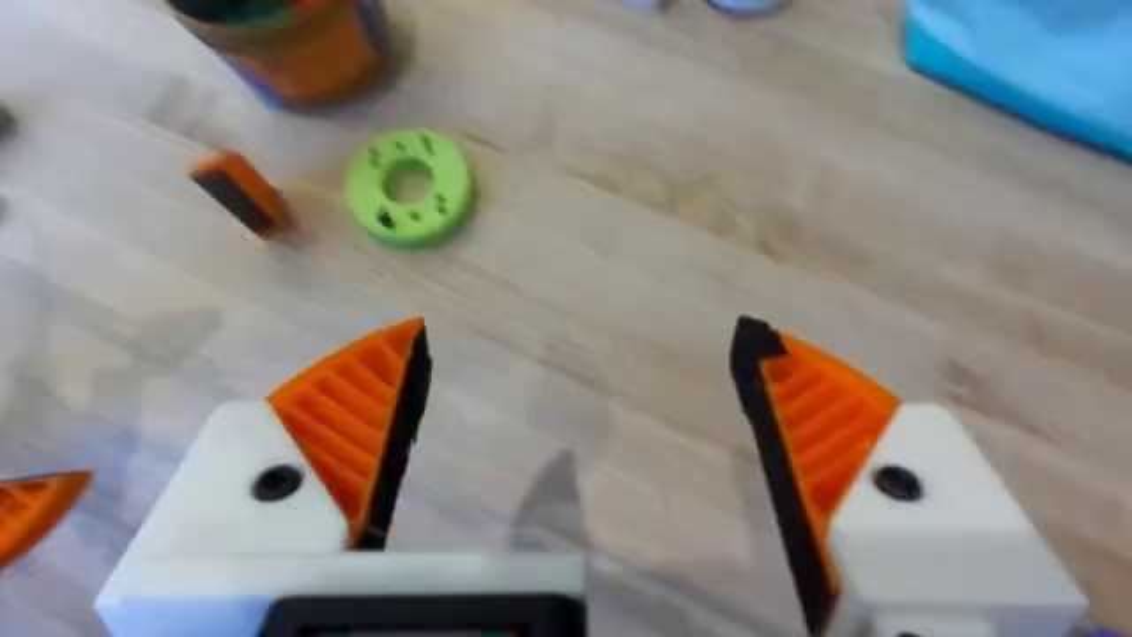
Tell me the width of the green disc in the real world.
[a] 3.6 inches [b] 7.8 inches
[a]
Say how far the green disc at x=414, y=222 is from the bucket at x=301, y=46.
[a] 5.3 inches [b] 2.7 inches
[a]
